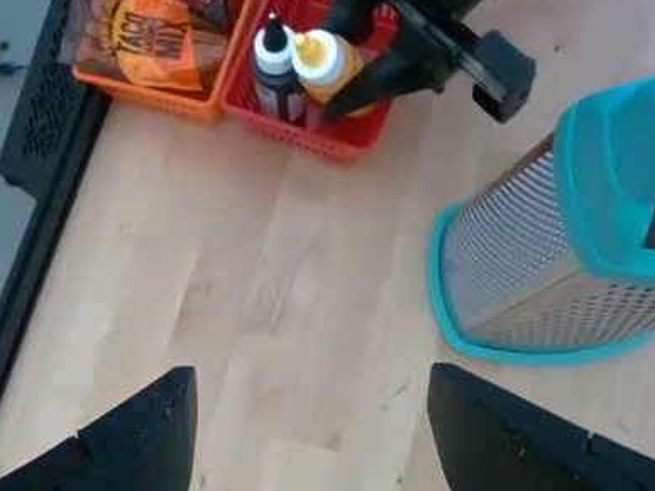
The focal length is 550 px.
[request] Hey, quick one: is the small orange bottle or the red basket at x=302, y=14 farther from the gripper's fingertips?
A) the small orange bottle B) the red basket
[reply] B
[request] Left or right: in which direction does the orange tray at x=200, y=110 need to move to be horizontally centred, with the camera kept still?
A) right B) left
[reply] A
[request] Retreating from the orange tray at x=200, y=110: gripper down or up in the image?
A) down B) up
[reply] A
